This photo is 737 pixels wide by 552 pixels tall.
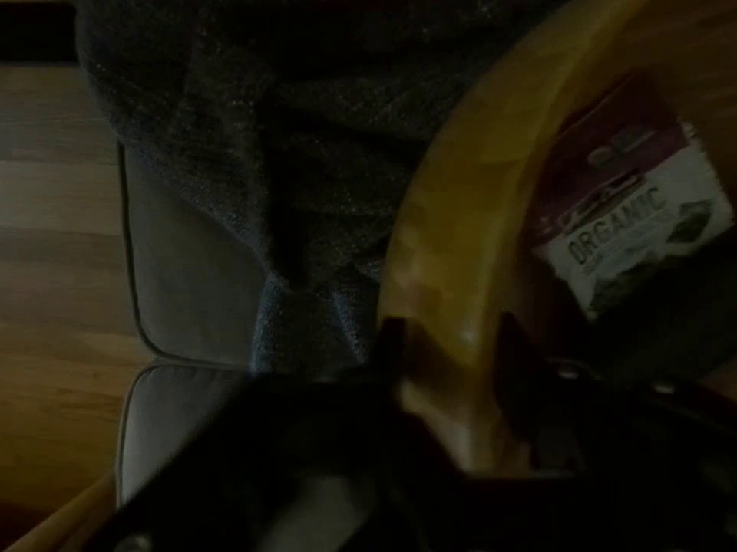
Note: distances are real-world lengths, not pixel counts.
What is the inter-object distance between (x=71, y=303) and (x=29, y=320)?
0.305 feet

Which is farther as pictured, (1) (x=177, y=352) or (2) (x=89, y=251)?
(2) (x=89, y=251)

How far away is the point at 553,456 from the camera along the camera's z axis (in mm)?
124

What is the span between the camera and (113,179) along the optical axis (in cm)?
87.5

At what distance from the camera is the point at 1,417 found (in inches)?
39.12

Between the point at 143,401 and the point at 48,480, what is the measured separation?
70.2cm

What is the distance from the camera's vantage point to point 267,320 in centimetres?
39.7

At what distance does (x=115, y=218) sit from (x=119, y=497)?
0.524 metres

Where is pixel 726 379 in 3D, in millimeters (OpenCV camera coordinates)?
(146, 43, 236)

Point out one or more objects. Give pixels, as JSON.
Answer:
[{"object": "bowl", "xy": [446, 246]}]

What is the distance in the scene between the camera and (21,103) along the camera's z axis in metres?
0.880

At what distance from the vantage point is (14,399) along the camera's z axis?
98.2 centimetres

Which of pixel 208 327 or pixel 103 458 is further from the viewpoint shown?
pixel 103 458

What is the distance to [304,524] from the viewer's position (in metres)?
0.438

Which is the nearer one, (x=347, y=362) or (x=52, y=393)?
(x=347, y=362)

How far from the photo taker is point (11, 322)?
3.135 feet

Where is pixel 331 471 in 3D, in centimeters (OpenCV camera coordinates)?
(-0.8, 4.3, 12.2)

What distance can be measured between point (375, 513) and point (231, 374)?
0.384 metres
